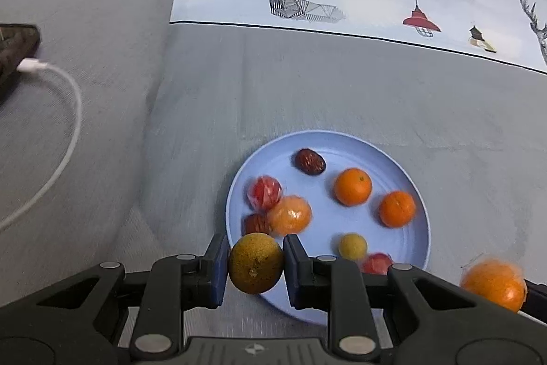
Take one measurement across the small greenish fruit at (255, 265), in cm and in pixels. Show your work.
Actual size ≈ 2.5 cm
Edge pixels: (254, 233), (257, 294)
Size in the image = √((257 - 254)² + (294 - 233)²) = 61 px
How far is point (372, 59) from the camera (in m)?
0.48
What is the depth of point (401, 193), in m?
0.32
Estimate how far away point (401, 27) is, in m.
0.53
